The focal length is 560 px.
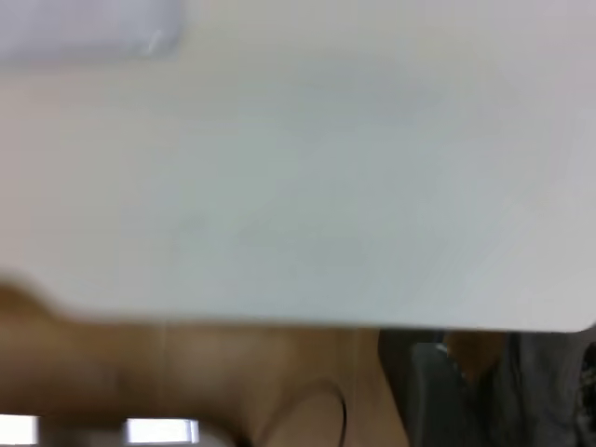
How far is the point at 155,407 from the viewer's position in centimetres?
116.8

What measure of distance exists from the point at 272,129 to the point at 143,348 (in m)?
0.859

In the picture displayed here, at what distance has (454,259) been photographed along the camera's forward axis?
443 millimetres

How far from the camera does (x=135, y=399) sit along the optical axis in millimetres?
1168

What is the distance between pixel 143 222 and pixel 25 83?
0.136 meters

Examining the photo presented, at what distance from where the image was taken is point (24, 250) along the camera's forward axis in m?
0.414

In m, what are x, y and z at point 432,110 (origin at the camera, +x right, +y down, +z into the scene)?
(0.112, -0.095, 0.456)

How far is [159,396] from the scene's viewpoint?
117.2cm

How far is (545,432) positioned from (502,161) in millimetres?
448

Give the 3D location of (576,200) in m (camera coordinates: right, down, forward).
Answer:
(0.227, -0.022, 0.458)

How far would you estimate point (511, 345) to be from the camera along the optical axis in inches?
31.77

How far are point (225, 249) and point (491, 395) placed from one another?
0.583 meters

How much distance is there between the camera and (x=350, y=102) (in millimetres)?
450

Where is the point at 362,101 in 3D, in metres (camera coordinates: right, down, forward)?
(0.056, -0.101, 0.452)

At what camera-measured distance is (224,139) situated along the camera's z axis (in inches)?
17.22

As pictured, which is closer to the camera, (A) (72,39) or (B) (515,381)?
(A) (72,39)

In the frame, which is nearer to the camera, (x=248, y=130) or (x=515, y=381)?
(x=248, y=130)

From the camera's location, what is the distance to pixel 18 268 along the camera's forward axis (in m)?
0.412

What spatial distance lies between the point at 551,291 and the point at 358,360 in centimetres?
79.5

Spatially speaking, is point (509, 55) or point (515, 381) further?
point (515, 381)

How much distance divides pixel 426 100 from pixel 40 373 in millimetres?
1017
